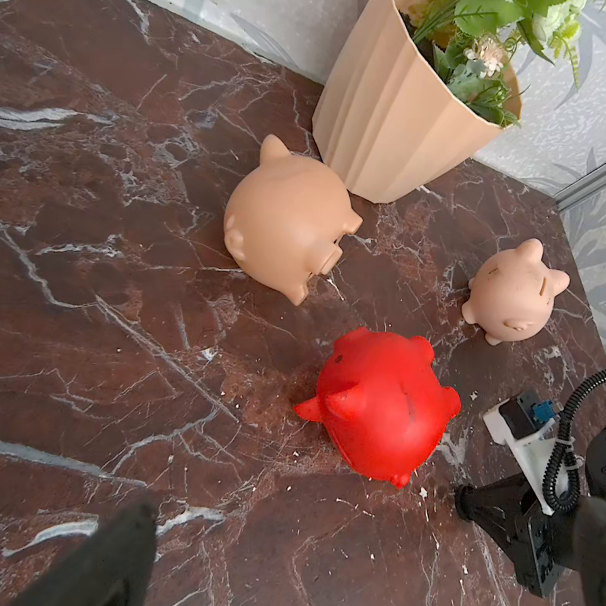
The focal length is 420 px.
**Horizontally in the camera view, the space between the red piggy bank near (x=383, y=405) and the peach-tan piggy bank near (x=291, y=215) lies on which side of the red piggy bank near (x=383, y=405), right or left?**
Left.

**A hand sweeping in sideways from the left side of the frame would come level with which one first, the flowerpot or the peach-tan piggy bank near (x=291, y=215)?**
The peach-tan piggy bank.

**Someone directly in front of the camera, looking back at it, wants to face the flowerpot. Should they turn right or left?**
Left.

